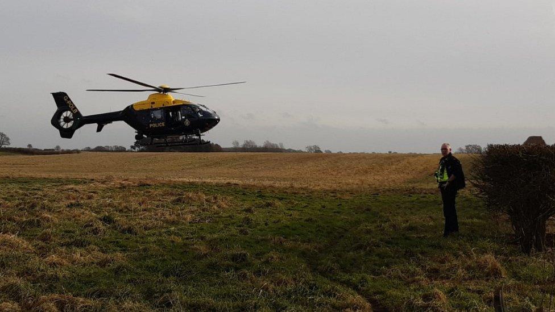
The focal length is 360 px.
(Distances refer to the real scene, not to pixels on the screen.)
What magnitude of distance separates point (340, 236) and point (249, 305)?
620 centimetres

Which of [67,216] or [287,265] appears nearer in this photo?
[287,265]

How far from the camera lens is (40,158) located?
2482 inches

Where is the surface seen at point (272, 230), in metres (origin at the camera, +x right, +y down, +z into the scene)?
(-0.19, 2.63, 12.80)

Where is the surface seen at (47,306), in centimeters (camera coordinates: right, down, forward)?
(-422, 276, 666)

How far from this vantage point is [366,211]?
16.9 m

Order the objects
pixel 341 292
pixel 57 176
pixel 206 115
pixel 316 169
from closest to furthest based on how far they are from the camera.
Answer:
pixel 341 292, pixel 206 115, pixel 57 176, pixel 316 169

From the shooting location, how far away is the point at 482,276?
795cm

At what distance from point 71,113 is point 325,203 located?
15.2 meters

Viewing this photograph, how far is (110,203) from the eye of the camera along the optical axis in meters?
16.0

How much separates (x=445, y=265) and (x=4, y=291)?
958cm

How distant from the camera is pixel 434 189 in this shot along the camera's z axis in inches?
1017

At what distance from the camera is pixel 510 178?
9656 mm

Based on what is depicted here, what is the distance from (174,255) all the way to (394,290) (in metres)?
5.76

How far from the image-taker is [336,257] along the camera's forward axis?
9.80 meters

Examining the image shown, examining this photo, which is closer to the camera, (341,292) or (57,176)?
(341,292)

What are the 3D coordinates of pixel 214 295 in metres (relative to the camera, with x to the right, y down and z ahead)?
(-1.28, 2.81, 7.33)

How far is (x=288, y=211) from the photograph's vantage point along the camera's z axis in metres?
16.5

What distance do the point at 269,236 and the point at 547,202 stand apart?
25.4 ft

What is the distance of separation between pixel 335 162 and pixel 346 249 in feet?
141

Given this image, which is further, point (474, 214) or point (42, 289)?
point (474, 214)

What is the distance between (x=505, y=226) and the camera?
11.9 m

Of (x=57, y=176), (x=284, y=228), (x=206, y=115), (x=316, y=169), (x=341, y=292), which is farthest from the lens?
(x=316, y=169)
